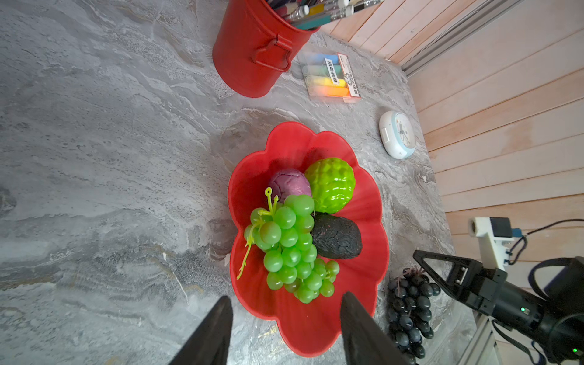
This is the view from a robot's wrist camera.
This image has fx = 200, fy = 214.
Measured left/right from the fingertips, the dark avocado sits 2.6 inches to the right.
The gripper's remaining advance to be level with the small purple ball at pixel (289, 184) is 5.8 inches.
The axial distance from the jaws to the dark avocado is 5.6 inches.
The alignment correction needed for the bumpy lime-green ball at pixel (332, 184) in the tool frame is 2.3 inches to the right and 0.9 inches down.
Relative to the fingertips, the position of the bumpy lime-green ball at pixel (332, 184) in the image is higher.
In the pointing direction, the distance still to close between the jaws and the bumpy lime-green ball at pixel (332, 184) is 6.5 inches.
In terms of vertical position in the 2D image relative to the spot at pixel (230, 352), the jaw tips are further up.
